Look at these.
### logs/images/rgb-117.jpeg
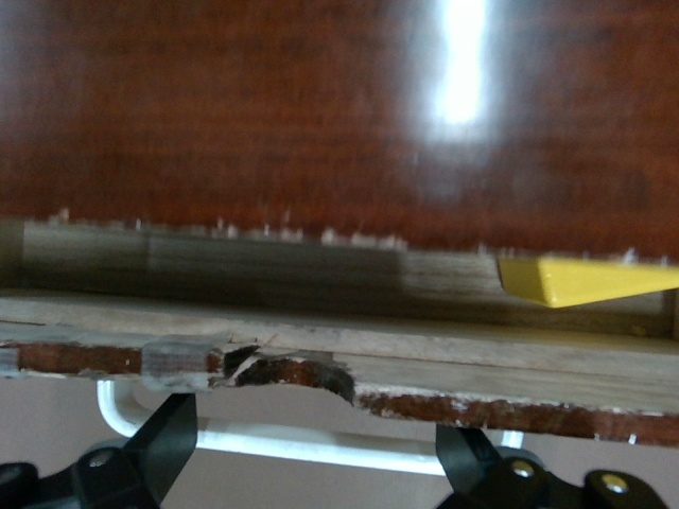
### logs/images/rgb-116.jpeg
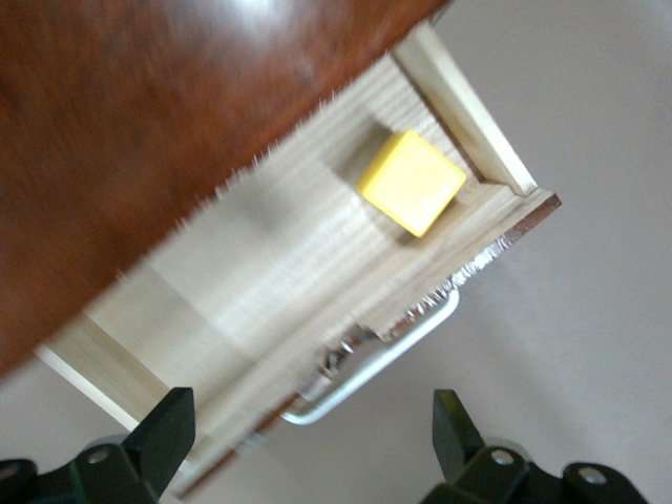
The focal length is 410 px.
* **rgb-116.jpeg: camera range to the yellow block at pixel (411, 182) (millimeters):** 253
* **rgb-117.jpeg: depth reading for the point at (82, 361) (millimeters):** 107
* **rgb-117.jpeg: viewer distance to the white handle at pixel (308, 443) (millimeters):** 188
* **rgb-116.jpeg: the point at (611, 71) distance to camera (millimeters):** 410
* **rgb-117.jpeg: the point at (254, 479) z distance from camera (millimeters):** 309
